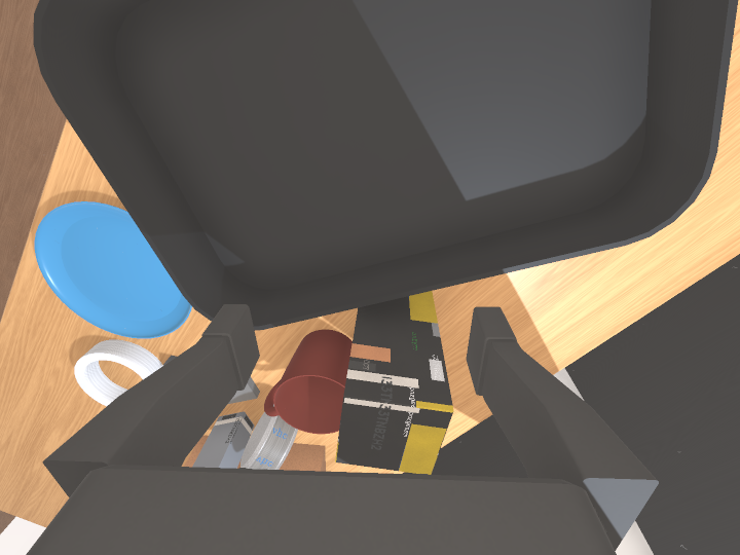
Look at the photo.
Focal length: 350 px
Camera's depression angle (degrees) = 61
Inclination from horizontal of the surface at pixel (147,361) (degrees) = 90
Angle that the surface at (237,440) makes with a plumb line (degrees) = 1
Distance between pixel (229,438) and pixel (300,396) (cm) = 12.6
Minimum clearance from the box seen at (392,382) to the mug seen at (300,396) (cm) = 1.0
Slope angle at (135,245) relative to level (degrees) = 0
